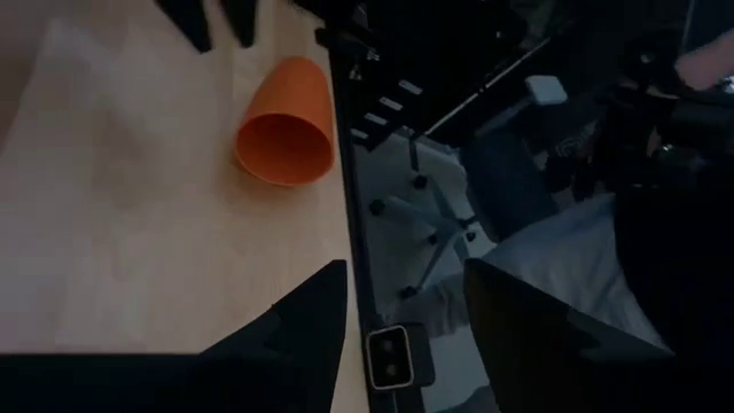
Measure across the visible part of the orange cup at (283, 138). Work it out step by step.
Real size ~ 10.4 cm
Edges: (280, 62), (286, 185)
Size in pixels = sqrt((286 - 280)**2 + (185 - 62)**2) = 123 px
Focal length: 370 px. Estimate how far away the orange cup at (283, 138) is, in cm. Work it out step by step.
Depth = focal length * real size / size in pixels = 370 * 10.4 / 123 = 31.3 cm
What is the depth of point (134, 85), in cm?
27.8
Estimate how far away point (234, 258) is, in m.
0.270
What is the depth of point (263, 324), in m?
0.066
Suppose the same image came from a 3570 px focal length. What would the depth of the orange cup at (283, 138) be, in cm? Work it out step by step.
Depth = focal length * real size / size in pixels = 3570 * 10.4 / 123 = 301.9 cm
